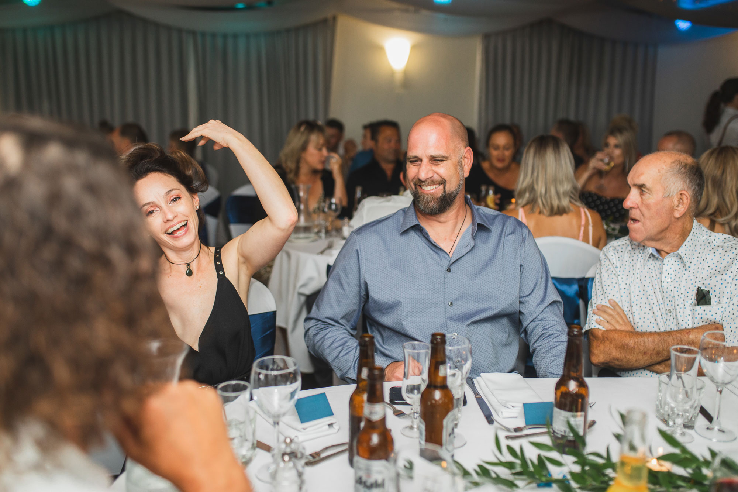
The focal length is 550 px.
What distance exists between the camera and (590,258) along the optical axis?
2729 millimetres

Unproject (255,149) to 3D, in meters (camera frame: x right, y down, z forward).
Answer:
(-0.38, -0.32, 1.85)

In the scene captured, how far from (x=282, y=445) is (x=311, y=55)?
23.2ft

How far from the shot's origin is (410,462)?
84 cm

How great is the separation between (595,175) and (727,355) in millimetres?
3912

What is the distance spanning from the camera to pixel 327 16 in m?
7.36

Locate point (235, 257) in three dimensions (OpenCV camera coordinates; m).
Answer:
(-0.48, 0.04, 1.96)

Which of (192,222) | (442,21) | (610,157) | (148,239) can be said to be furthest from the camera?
(442,21)

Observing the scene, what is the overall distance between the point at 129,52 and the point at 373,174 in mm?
4107

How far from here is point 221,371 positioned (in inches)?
73.2

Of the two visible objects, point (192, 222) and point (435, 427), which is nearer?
point (435, 427)

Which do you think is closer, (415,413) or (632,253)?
(415,413)

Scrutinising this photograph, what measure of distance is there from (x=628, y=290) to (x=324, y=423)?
1390 millimetres

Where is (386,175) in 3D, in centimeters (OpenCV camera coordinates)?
(18, -72, 559)

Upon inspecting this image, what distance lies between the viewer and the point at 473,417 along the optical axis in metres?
1.30

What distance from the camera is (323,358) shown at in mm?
1974

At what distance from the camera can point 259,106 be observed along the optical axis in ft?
25.1

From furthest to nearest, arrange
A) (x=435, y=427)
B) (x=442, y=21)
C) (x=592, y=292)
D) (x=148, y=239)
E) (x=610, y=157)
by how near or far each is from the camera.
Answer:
(x=442, y=21)
(x=610, y=157)
(x=592, y=292)
(x=435, y=427)
(x=148, y=239)

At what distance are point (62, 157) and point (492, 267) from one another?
5.34 feet

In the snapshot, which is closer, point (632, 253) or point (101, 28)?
point (632, 253)

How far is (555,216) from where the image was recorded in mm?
3154

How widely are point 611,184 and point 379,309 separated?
352 cm

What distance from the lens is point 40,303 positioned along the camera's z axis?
0.62m
